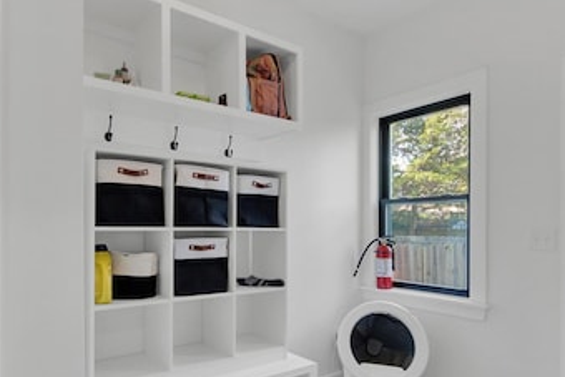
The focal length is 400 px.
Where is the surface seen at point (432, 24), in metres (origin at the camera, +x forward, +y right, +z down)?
(3.05, 1.02, -1.11)

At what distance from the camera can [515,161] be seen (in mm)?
2545

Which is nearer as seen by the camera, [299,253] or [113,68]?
[113,68]

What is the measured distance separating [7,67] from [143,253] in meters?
0.96

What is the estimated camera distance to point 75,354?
1.20 meters

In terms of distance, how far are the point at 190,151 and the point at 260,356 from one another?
1.18 metres

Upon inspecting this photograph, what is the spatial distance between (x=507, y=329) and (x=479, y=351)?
0.77ft

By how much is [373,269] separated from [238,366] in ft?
4.99

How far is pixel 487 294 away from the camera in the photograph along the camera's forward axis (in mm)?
2579

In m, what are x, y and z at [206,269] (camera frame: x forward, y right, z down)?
(1.96, -0.40, 0.43)

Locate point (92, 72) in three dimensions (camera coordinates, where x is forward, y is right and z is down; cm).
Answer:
(199, -98, -58)

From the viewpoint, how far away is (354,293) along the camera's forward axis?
10.3ft

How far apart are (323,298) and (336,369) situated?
56 cm

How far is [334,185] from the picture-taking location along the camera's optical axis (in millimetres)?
3090

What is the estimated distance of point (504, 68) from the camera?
2.67 m

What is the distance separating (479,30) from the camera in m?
2.81

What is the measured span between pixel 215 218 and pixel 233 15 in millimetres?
1361

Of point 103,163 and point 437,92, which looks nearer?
point 103,163

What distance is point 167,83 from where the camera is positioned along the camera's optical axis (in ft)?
6.11

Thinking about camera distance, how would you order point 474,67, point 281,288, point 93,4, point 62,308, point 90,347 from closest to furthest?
point 62,308, point 90,347, point 93,4, point 281,288, point 474,67

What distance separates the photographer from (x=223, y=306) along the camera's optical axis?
6.93 feet

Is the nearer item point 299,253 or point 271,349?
point 271,349

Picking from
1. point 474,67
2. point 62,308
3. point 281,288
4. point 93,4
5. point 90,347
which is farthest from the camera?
point 474,67
